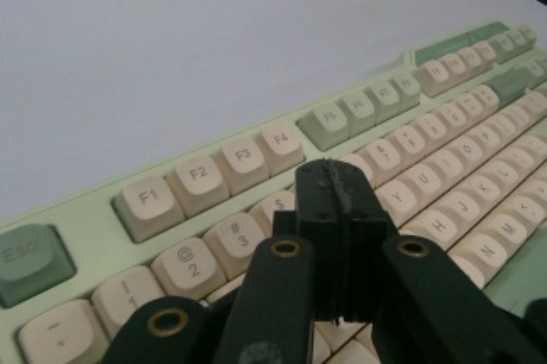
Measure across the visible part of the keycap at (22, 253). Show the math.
True span ≈ 1.9 cm
Endpoints: (11, 231), (41, 291)
Span in pixels = √((41 - 11)² + (291 - 231)²) = 67 px
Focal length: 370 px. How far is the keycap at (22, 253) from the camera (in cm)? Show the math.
Depth = focal length · true span / span in pixels = 370 · 1.9 / 67 = 10.5 cm
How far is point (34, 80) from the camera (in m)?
0.20
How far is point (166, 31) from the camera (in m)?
0.25
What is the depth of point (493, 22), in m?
0.28
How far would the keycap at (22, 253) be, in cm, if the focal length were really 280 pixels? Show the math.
Depth = focal length · true span / span in pixels = 280 · 1.9 / 67 = 7.9 cm
